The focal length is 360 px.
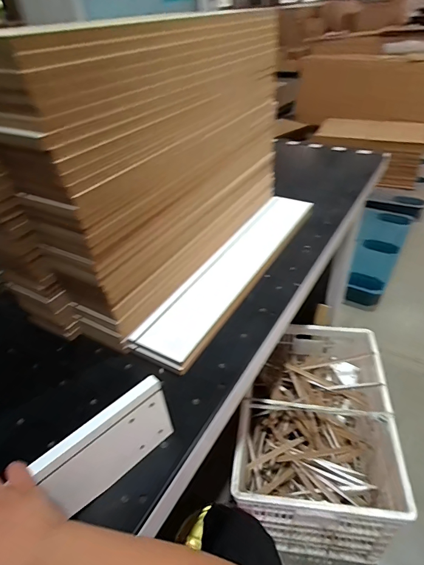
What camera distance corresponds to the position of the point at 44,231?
59.1cm

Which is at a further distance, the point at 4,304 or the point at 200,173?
the point at 4,304

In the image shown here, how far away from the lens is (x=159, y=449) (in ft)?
1.748

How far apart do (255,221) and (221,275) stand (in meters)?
0.256

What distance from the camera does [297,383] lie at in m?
1.325

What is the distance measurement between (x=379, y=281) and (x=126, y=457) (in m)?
1.749

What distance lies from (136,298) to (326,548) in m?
1.058

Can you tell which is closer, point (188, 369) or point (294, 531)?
point (188, 369)

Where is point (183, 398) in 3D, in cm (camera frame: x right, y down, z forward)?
(-4.7, 19.5, 59.9)

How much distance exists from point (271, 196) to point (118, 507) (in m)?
0.855

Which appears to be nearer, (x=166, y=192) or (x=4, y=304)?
(x=166, y=192)

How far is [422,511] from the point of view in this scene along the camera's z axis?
48.62 inches

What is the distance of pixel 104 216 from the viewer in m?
0.529

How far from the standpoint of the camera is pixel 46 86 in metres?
0.400

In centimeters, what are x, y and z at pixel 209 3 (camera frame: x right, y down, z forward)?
(-0.6, -96.5, 124.2)

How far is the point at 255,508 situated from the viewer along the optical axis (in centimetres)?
100.3

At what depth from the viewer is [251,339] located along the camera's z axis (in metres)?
0.689

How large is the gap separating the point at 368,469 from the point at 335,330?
0.513 meters

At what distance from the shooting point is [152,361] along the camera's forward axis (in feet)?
2.169

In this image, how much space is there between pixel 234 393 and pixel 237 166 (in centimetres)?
50.9

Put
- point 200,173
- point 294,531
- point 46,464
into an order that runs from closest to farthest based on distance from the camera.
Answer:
point 46,464, point 200,173, point 294,531

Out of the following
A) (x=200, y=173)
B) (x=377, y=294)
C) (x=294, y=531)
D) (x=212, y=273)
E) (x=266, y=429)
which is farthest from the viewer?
(x=377, y=294)

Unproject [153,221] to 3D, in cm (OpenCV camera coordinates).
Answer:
(-10.4, -11.0, 64.7)
